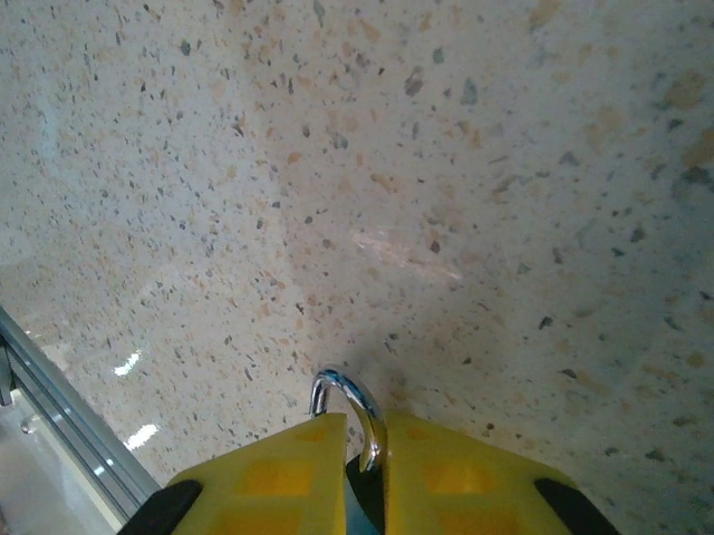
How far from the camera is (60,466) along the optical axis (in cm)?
31.4

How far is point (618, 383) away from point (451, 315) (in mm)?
28

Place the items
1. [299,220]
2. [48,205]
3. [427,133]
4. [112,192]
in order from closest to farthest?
[427,133], [299,220], [112,192], [48,205]

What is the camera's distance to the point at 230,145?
10.3 cm

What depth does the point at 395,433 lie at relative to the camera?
7.9 centimetres

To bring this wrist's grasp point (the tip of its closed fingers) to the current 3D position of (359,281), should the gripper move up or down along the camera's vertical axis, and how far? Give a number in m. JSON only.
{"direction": "up", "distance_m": 0.033}

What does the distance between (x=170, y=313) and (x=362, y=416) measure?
0.085 m

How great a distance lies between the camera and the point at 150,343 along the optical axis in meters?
0.163

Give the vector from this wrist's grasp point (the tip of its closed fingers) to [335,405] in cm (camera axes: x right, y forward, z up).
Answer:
(-0.7, 1.5, 0.2)

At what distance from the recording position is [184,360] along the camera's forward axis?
150 millimetres

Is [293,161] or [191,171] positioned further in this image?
[191,171]

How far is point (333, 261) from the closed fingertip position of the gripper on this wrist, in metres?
0.038

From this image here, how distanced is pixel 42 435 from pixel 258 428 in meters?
0.287

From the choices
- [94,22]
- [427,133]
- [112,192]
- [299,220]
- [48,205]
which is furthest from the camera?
[48,205]

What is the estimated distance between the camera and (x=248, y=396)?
0.131 m

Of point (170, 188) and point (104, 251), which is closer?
point (170, 188)

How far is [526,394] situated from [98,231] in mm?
157

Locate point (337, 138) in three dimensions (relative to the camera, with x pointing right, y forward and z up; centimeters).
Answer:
(-0.4, 8.4, 2.6)

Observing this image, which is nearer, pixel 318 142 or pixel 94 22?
pixel 318 142

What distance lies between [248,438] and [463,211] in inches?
4.16

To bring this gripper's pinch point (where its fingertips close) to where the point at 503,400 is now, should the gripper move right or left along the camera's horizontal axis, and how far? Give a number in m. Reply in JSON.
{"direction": "right", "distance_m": 0.025}

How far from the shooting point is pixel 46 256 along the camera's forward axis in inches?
8.12

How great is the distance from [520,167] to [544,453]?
0.163 feet

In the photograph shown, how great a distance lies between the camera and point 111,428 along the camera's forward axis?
8.90 inches

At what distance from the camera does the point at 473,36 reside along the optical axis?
0.208 ft

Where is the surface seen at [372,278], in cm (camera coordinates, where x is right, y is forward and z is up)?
(0.3, 8.8, -0.1)

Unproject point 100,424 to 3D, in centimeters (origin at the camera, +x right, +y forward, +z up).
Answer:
(-14.0, 23.4, -8.2)
